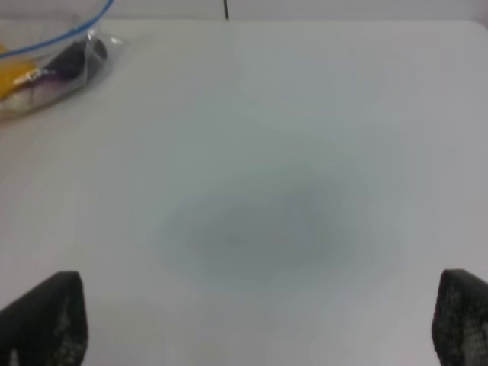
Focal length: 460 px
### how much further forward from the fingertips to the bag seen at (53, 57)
about 395 mm

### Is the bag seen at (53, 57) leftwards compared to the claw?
yes

